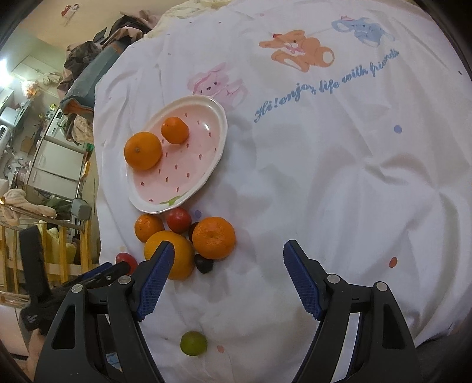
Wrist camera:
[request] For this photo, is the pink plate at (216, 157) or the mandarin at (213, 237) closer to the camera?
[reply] The mandarin.
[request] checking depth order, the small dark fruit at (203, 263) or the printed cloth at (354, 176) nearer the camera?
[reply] The printed cloth is the nearer one.
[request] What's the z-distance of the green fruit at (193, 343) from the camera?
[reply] Maybe 5.9 in.
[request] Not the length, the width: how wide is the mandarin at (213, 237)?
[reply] My estimate is 1.8 in.
